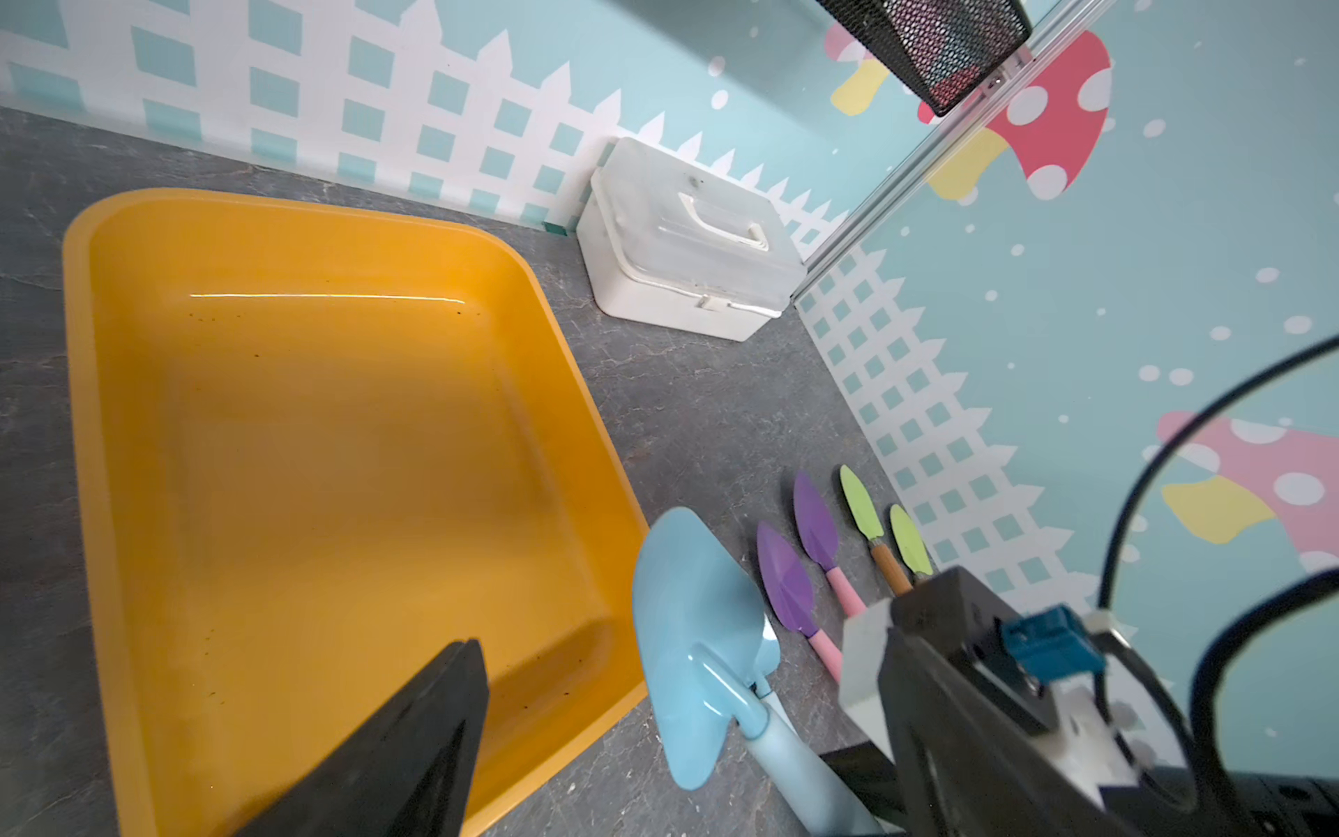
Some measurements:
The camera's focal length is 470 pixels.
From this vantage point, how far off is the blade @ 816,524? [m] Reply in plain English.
Looking through the camera, the blade @ 816,524 is about 0.563 m away.
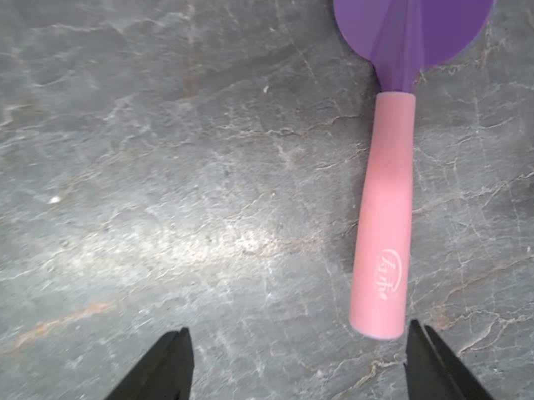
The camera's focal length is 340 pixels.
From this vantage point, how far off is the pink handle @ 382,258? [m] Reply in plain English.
Looking through the camera, the pink handle @ 382,258 is about 0.147 m away.
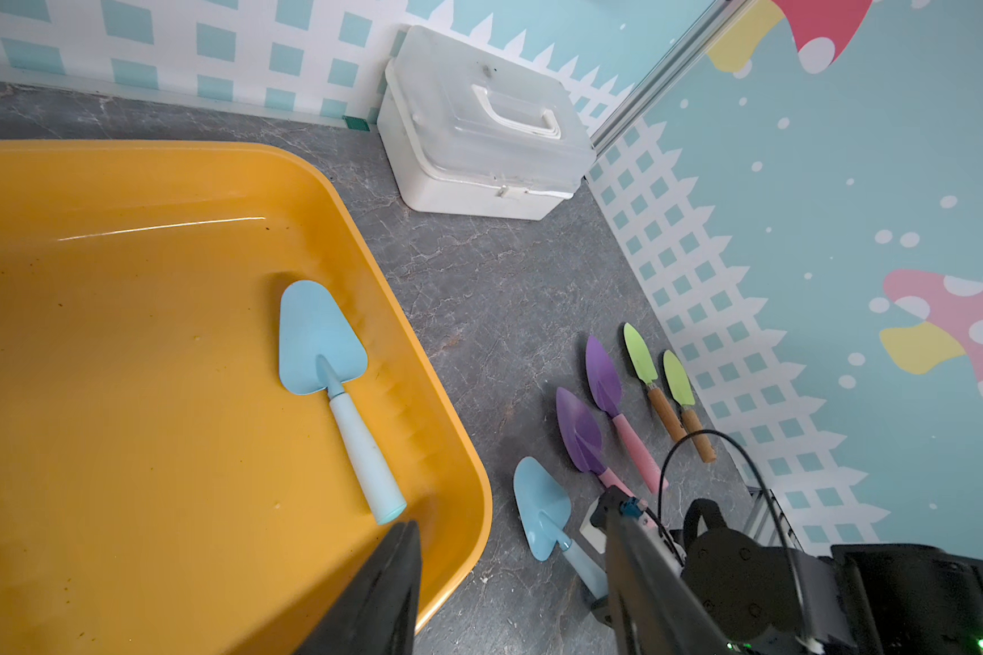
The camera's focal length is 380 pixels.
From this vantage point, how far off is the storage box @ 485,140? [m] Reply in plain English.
Looking through the camera, the storage box @ 485,140 is about 0.415 m away.
